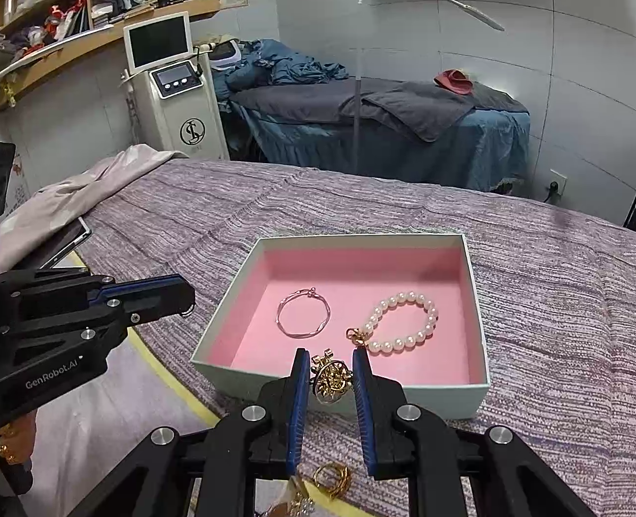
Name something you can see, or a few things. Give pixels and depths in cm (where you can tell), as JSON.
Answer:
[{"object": "box", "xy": [479, 341], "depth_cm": 16.7}, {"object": "gold ring", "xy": [332, 479]}, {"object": "silver bangle", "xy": [302, 316]}, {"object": "purple-grey cover", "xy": [580, 341], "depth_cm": 17.5}, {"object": "gold ornament", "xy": [331, 378], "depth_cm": 12.6}, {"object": "pearl bracelet", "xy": [403, 323]}]

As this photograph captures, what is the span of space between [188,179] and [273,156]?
99.7 cm

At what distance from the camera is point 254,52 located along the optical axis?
1.55 metres

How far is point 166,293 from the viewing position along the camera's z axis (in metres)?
0.15

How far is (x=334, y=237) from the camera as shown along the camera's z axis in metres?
0.28

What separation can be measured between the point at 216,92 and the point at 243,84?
181mm

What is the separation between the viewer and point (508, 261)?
0.893 ft

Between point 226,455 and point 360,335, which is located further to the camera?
point 360,335

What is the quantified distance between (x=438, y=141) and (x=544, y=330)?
0.68 meters

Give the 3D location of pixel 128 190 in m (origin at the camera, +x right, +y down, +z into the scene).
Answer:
(-0.426, -0.159, 0.574)

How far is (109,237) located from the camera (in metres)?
0.44

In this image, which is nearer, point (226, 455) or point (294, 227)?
point (226, 455)

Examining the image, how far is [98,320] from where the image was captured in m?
0.11

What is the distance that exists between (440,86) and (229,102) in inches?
55.08

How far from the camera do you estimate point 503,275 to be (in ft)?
0.85

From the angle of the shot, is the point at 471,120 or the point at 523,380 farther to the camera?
the point at 471,120

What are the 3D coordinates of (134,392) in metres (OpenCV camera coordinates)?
(-0.171, 0.119, 0.220)

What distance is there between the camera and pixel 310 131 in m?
1.12
